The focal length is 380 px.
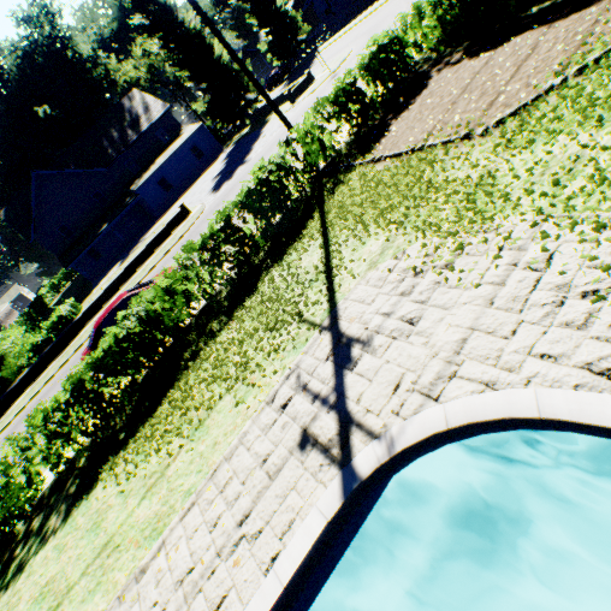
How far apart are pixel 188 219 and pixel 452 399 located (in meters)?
23.7

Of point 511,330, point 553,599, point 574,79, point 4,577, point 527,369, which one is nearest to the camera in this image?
point 527,369

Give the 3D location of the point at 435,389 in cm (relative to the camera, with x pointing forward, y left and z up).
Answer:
(490, -160, -102)

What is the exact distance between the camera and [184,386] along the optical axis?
30.7 ft

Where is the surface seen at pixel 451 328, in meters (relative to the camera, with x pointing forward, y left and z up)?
(5.34, -1.97, -0.30)

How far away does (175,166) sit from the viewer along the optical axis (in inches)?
1540

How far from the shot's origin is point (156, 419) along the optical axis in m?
9.22

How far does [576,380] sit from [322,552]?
340 cm

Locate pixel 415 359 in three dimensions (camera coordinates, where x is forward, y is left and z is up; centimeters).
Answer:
(540, -150, -72)

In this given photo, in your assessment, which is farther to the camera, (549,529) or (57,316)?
(57,316)

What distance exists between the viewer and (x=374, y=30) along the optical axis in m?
26.7

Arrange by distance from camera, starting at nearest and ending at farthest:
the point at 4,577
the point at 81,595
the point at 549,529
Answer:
the point at 549,529, the point at 81,595, the point at 4,577

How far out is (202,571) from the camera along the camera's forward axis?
17.7 feet

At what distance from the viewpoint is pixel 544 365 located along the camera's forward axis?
4.24 metres

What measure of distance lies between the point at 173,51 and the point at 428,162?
3380cm

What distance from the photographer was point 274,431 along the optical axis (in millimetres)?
6303

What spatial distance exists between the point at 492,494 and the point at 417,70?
14.2 meters

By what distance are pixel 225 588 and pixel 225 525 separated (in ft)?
2.65

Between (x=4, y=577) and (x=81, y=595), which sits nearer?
(x=81, y=595)

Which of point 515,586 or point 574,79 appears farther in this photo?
point 574,79

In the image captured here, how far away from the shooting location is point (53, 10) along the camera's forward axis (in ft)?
144

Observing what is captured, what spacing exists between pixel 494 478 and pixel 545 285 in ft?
8.31

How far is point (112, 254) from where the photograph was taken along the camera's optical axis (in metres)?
42.0
